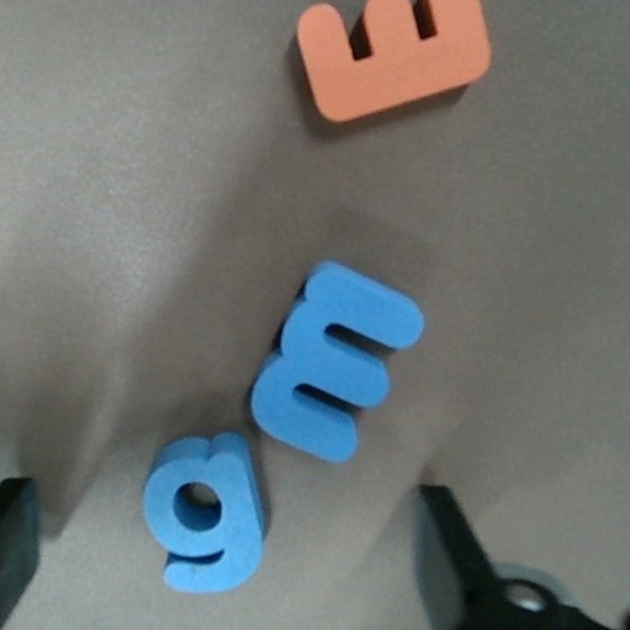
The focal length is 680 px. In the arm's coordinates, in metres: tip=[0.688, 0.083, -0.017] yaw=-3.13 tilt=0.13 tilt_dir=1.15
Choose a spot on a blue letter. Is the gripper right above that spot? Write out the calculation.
Blue letter: at (215, 543)
Going straight down, the gripper lands at: (226, 519)
Error right in the image ~ 0.000 m
Error up in the image ~ 0.008 m, ignoring height (the point only appears below the landing spot because of the viewpoint)
Image right, in the arm's axes = (cos(yaw), sin(yaw)) = (cos(-3.13), sin(-3.13)) = (-1.000, -0.012)
Image up, in the arm's axes = (-sin(yaw), cos(yaw)) = (0.012, -1.000)
Move = error right * image right + error up * image up = 0.000 * (-1.000, -0.012) + 0.008 * (0.012, -1.000) = (0.000, -0.008) m
New position = tip + move = (0.688, 0.083) + (0.000, -0.008) = (0.688, 0.075) m
Distance to move = sqrt(0.000**2 + (-0.008)**2) = 0.008 m
Lined up (within 0.02 m)? 0.008 < 0.02, so yes
